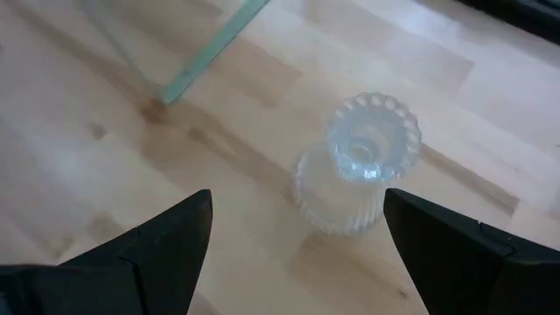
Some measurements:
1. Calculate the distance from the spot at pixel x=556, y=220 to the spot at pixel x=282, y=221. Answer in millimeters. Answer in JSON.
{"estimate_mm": 180}
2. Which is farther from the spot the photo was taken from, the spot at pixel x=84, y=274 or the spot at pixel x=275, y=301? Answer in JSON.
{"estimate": "spot at pixel x=275, y=301"}
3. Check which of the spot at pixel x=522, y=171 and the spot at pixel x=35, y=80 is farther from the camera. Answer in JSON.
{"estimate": "spot at pixel x=35, y=80"}
